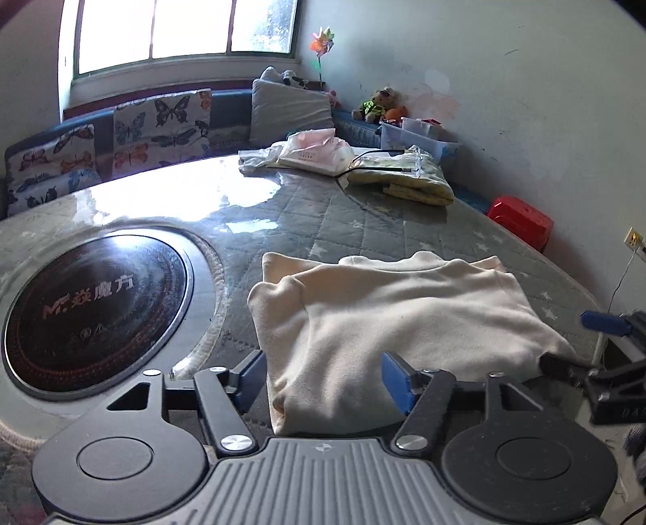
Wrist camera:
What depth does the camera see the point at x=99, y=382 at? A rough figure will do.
Roughly 17 centimetres from the viewpoint.

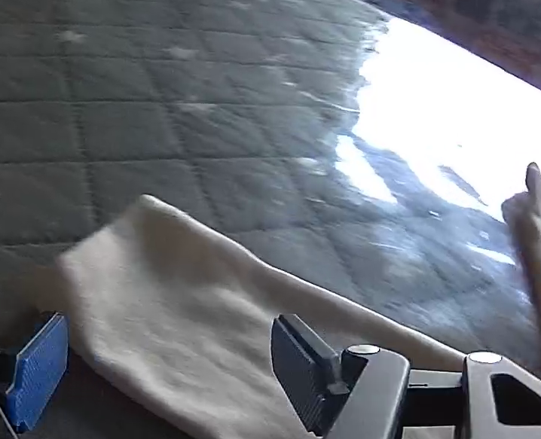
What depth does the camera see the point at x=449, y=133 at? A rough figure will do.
Roughly 41 centimetres from the viewpoint.

